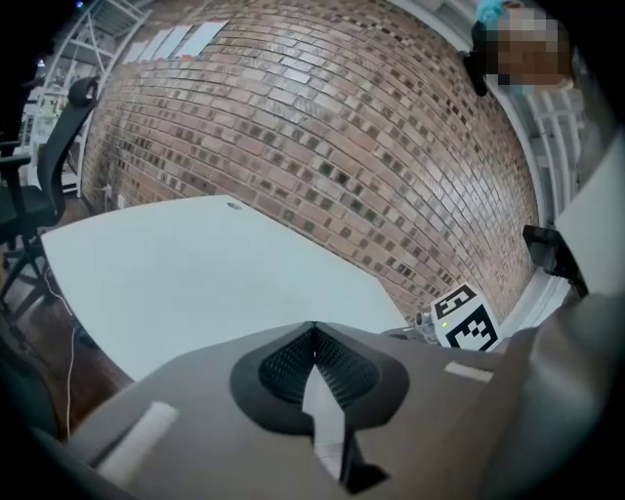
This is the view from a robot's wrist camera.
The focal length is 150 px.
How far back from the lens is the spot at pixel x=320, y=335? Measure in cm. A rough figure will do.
9
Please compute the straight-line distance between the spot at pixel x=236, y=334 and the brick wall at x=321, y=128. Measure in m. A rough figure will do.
0.68
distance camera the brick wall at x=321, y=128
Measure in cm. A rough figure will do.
48
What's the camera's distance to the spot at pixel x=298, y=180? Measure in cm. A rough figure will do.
56
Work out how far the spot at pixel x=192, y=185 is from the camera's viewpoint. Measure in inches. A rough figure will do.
22
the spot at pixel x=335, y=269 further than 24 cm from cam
yes
